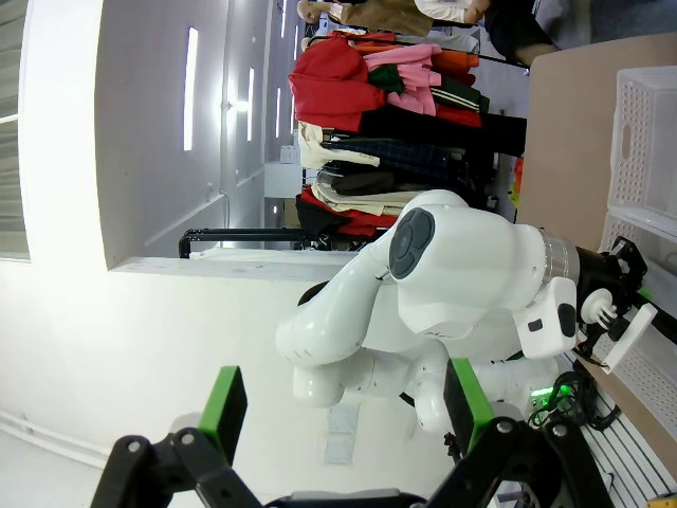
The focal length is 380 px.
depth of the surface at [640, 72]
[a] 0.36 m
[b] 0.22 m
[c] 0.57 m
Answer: a
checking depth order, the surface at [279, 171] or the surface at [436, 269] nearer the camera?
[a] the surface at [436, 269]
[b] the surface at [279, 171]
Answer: a
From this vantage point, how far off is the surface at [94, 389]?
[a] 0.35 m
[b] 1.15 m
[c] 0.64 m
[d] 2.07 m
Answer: d
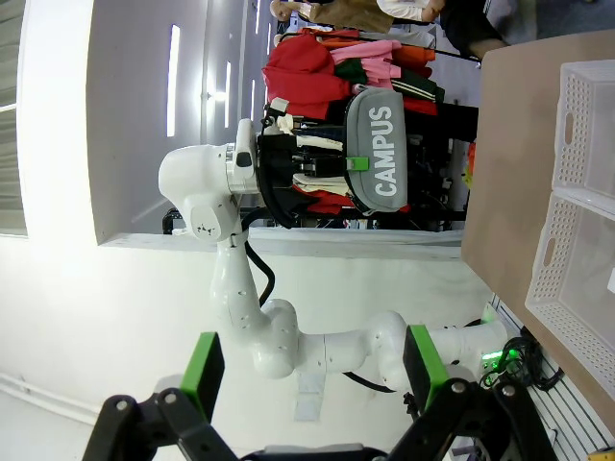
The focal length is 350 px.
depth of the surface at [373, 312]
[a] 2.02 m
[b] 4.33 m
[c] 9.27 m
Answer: a
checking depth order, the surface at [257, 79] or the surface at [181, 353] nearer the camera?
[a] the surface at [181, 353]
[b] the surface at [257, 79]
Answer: a
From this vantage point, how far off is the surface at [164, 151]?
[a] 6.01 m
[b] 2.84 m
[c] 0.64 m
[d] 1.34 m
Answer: b
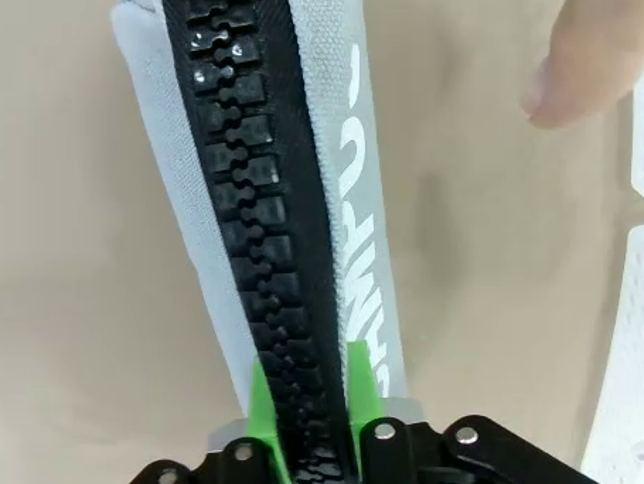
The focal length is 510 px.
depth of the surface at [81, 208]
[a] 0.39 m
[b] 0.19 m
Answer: b
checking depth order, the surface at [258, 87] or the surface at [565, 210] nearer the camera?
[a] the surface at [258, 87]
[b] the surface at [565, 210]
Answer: a
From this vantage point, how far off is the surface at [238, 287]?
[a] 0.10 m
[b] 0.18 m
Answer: a
